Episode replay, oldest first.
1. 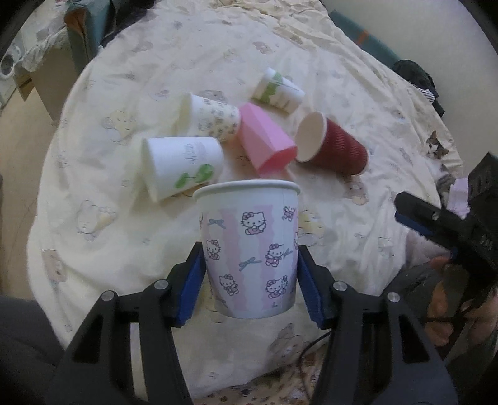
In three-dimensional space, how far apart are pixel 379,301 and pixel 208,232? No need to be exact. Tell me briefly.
Just about 9 cm.

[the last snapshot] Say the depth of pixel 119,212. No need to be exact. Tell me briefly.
It's 18 cm away.

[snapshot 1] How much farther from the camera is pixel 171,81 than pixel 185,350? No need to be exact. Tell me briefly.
It's 15 cm farther away.

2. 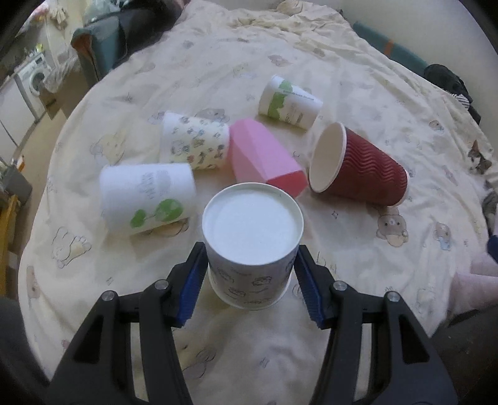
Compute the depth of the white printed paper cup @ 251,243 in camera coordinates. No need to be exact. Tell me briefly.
Close to 9 cm.

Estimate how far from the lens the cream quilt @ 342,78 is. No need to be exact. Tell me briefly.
The depth is 36 cm.

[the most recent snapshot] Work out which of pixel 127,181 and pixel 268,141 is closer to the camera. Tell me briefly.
I'd say pixel 127,181.

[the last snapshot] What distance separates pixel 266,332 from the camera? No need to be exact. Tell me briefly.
Estimated at 14 cm.

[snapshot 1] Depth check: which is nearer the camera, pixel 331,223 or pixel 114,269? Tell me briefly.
Pixel 114,269 is the nearer one.

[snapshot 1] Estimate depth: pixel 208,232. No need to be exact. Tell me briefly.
Pixel 208,232 sits about 10 cm away.

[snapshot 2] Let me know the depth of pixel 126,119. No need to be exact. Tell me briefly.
Pixel 126,119 sits about 24 cm away.

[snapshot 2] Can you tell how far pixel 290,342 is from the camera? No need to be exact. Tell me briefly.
I'd estimate 13 cm.

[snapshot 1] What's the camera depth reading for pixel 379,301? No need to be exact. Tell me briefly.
Depth: 6 cm.

